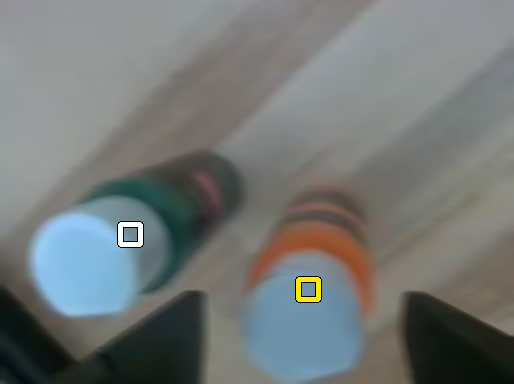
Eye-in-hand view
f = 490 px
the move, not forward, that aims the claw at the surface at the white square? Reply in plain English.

0.042 meters to the left and 0.016 meters up to line up with the surface at the white square.

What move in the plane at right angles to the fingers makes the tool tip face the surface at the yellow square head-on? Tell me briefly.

Approximately 0.002 meters to the left and 0.005 meters up.

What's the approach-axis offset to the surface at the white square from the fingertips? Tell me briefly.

About 0.006 meters.

